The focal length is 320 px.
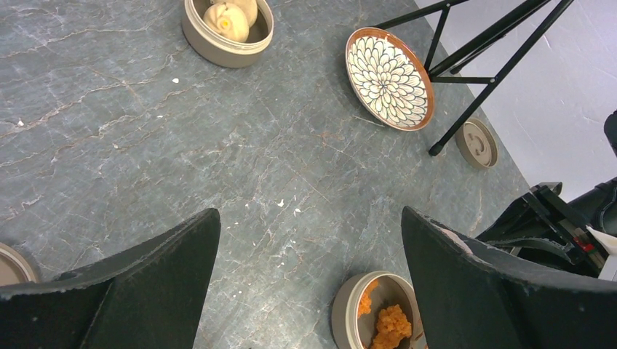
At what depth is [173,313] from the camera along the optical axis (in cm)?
9.9

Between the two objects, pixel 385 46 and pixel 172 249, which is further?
pixel 385 46

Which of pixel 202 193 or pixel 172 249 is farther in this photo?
pixel 202 193

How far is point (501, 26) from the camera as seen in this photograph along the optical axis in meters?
0.50

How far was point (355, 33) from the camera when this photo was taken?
0.54 metres

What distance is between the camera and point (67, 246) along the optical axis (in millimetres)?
288

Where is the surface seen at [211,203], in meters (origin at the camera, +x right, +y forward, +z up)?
(-0.119, 0.366, -0.033)

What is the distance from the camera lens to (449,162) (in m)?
0.62

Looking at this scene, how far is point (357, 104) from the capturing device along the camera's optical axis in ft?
1.78

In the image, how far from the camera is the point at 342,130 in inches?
19.87

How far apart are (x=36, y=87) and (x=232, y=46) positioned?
0.21 meters

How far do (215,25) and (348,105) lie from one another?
240mm

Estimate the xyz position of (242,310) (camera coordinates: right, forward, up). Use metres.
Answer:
(-0.078, 0.346, -0.150)

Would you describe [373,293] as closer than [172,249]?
No

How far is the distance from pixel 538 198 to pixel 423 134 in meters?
0.28

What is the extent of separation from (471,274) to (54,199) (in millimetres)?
355

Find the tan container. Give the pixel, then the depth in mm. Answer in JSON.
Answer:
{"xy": [342, 309], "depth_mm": 373}

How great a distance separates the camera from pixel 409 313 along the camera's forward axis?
415mm
